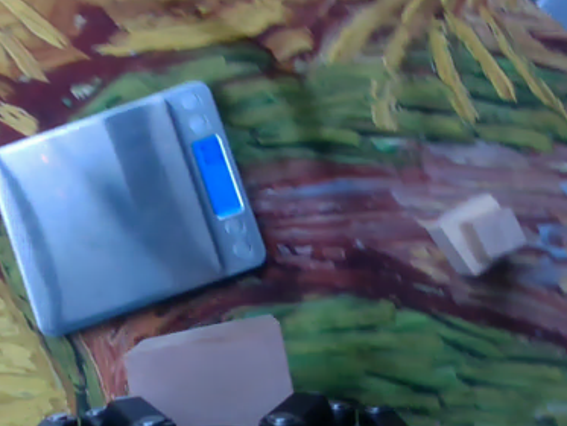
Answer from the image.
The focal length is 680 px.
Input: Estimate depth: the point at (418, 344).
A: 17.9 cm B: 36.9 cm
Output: B: 36.9 cm
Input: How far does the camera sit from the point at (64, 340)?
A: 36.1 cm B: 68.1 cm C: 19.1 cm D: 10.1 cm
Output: A: 36.1 cm
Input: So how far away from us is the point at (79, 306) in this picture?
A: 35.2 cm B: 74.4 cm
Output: A: 35.2 cm
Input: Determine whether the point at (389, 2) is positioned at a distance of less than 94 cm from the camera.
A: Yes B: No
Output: A: Yes
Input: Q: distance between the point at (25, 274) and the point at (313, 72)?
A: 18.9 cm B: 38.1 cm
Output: A: 18.9 cm
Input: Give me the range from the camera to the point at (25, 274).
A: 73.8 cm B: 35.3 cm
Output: B: 35.3 cm
